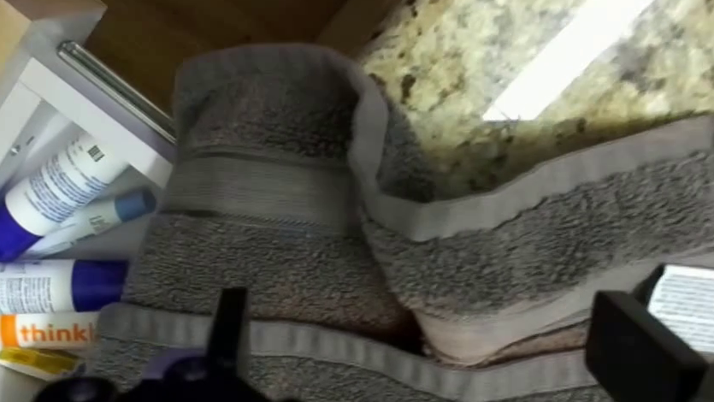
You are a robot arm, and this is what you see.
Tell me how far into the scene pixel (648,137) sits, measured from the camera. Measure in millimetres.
278 mm
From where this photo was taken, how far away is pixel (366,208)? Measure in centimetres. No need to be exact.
25 cm
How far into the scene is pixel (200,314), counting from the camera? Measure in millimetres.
297 mm
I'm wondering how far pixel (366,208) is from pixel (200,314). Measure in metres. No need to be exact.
0.10 m
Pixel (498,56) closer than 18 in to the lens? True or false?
true
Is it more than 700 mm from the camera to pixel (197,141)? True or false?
false
